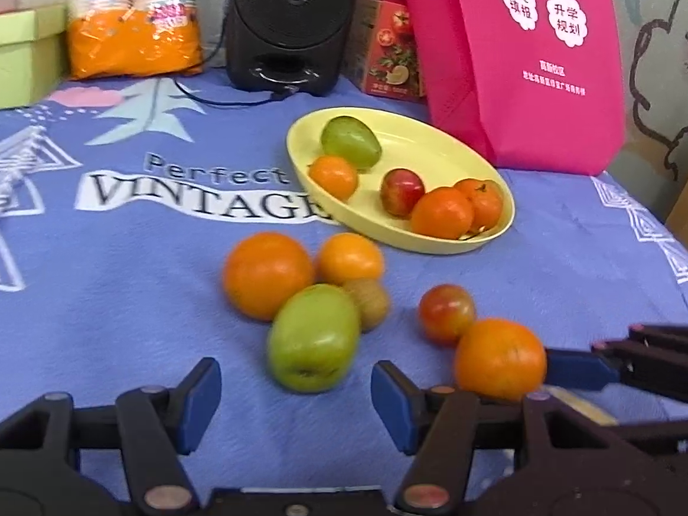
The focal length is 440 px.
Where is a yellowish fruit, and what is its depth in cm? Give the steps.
Position in the image: (372, 300)
Opposite edges: (359, 279), (380, 323)
Size in the image = √((380 - 359)² + (323 - 279)²) = 49 px
Actual size ≈ 2.3 cm
Depth = focal length · actual size / size in the image = 440 · 2.3 / 49 = 20.7 cm
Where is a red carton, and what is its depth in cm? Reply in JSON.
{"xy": [382, 62], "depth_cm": 45.0}
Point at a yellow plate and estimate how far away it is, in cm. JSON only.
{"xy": [414, 145], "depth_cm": 39.1}
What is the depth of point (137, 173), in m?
0.278
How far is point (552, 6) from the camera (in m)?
0.394
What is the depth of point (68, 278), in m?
0.202
